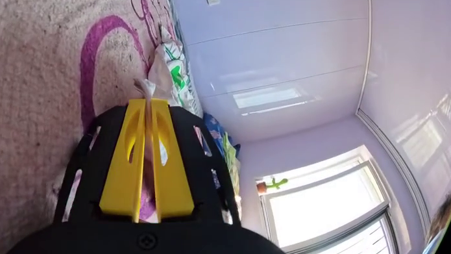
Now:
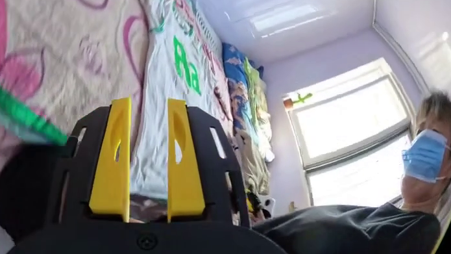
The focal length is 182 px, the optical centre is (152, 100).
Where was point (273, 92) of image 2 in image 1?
[247, 174]
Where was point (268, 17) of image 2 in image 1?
[256, 95]
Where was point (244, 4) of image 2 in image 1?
[232, 78]
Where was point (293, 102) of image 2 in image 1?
[267, 186]
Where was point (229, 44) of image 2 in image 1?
[210, 115]
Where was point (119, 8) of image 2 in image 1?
out of view
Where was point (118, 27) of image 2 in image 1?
[85, 8]
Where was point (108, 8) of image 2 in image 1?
out of view
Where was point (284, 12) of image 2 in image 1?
[272, 93]
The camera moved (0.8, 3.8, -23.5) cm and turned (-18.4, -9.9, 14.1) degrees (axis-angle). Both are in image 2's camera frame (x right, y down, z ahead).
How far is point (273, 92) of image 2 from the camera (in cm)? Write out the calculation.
Match in image 1: (247, 174)
Lens distortion: too large to triangulate
Estimated depth ≈ 207.5 cm
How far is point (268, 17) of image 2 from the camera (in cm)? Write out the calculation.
Match in image 1: (256, 95)
Lens distortion: too large to triangulate
Estimated depth ≈ 178.9 cm
